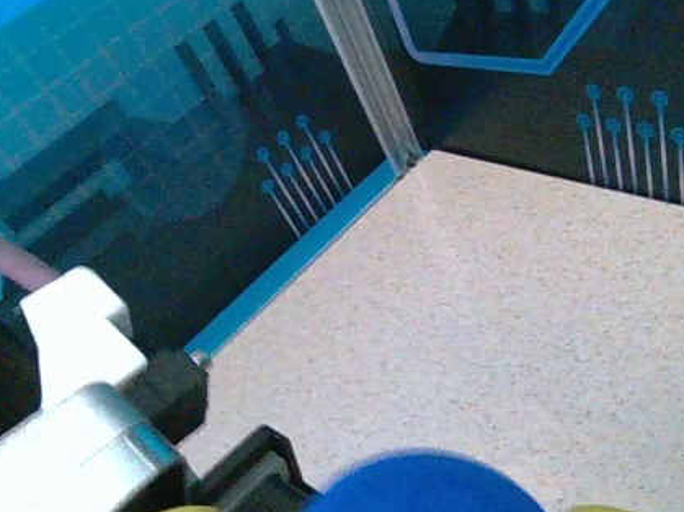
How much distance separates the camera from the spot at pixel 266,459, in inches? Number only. 7.2
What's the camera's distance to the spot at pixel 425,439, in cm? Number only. 58.8
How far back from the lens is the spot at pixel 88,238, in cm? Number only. 75.2
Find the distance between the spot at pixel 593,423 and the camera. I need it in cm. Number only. 52.7
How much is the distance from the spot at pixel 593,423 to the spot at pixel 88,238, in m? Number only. 0.576
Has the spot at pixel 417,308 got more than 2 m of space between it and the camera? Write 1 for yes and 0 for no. 0
